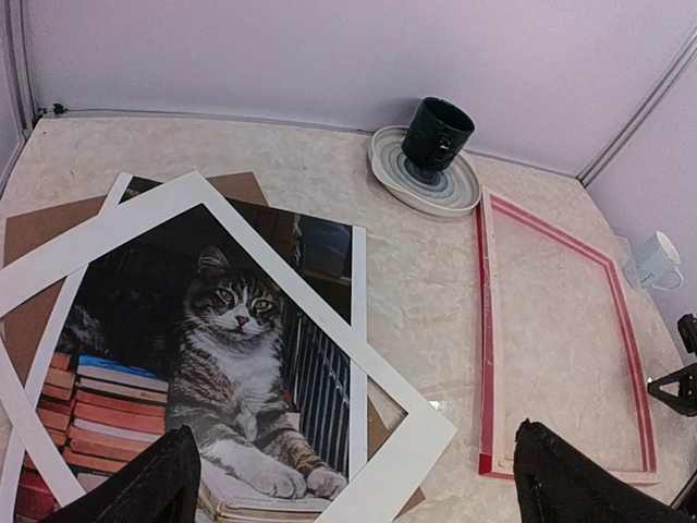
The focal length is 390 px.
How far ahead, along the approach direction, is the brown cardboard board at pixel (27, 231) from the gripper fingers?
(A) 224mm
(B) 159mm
A
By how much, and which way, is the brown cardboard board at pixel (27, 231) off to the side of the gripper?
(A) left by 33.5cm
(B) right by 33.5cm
A
